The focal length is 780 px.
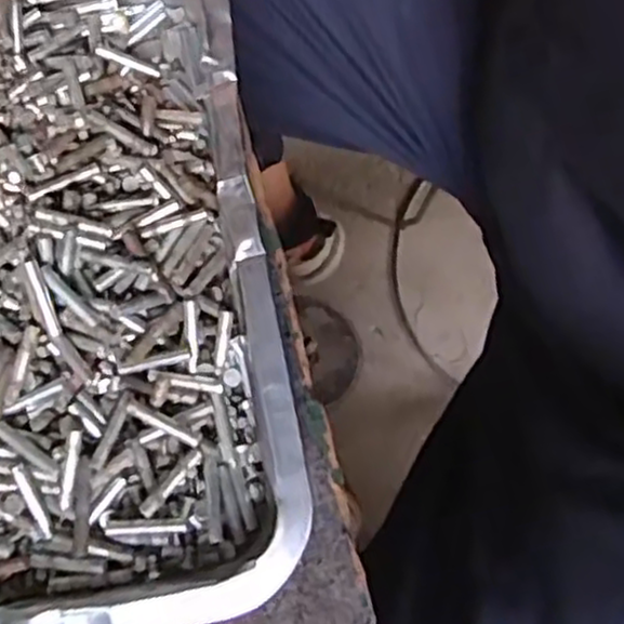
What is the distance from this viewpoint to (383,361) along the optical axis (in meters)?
0.881

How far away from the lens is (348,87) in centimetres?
48.9

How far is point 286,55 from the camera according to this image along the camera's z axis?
0.478m

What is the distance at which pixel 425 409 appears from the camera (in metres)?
0.867

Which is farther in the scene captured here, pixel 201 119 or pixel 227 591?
pixel 201 119

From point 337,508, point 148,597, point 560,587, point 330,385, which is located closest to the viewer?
point 148,597

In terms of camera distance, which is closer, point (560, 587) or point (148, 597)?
point (148, 597)

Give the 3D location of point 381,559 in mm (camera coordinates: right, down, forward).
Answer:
(35, 127, 433)

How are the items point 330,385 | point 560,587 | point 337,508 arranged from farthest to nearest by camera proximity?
point 330,385 > point 560,587 > point 337,508

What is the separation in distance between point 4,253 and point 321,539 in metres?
0.154

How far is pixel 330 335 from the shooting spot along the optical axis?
87.2 cm

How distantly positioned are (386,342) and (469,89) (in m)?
0.432

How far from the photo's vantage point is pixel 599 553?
0.401 metres

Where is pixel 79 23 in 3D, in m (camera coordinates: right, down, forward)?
(-0.097, -0.121, 0.306)

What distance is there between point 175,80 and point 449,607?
273mm

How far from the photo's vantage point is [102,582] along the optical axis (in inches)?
10.68

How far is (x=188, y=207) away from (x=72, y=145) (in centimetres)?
5.0

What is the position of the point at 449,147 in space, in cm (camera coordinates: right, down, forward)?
(8.8, -10.7, 49.7)

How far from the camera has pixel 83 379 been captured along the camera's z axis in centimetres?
27.7

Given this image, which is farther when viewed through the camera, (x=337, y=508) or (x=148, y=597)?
(x=337, y=508)

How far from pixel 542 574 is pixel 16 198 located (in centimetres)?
29.4

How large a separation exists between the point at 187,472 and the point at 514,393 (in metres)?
0.258

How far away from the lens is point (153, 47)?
0.311m
